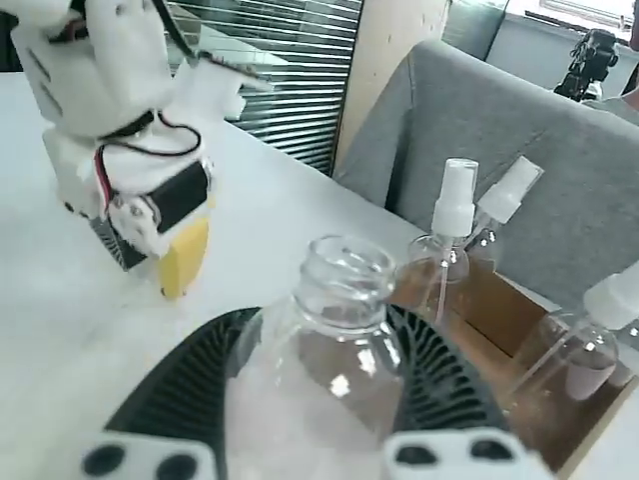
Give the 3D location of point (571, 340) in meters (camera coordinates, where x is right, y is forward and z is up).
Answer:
(0.121, 0.225, -0.050)

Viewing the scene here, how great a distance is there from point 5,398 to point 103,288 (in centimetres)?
9.5

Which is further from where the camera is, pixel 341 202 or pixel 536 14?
pixel 536 14

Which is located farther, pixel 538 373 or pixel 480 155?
pixel 480 155

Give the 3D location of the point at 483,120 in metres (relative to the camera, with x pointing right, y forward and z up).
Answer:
(0.145, 0.422, 0.112)

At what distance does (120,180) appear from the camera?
0.713 feet

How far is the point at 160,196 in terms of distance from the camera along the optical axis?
22.4 centimetres

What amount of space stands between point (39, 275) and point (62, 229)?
5.8 centimetres

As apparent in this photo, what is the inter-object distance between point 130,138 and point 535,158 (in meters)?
0.322

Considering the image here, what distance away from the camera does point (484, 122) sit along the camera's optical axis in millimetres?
421

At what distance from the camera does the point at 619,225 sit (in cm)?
36.0

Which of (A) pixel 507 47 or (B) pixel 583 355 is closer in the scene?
(B) pixel 583 355

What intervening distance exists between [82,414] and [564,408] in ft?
0.822

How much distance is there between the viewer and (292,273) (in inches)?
15.08

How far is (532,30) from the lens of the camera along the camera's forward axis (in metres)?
1.940

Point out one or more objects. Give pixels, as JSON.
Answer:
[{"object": "uncapped bottle", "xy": [329, 384]}]

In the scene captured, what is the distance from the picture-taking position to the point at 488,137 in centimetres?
42.0

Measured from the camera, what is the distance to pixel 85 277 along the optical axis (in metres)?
0.312
